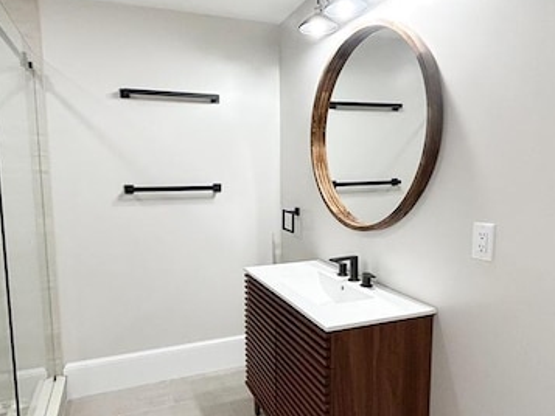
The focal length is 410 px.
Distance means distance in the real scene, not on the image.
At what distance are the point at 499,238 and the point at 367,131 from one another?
0.86 metres

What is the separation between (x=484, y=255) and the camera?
1.32 metres

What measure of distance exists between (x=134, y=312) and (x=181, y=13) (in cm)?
189

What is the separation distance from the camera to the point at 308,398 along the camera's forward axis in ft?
5.06

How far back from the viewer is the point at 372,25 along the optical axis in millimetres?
1806

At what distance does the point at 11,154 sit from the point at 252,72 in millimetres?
1520

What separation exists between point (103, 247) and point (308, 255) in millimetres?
1263

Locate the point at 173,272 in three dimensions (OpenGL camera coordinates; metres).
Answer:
(-0.69, -0.43, -2.66)

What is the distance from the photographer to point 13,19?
219cm

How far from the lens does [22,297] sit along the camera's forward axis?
192cm

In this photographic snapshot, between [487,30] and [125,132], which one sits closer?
[487,30]

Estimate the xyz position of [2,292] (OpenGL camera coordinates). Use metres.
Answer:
(-1.16, -0.36, -1.69)

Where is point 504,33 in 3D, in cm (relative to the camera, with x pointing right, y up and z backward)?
(67, 52, -125)

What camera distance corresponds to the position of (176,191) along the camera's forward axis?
2603mm

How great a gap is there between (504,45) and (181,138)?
1.87 meters

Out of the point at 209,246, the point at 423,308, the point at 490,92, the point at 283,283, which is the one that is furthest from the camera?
the point at 209,246

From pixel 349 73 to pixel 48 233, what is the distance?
1904 mm

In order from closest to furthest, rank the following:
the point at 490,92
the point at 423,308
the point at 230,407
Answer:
the point at 490,92
the point at 423,308
the point at 230,407

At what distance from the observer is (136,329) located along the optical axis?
8.47 feet

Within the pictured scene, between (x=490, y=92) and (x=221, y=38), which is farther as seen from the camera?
(x=221, y=38)

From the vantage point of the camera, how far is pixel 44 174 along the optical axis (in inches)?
91.8

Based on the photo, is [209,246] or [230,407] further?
[209,246]

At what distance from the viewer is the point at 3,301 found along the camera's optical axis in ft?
5.57
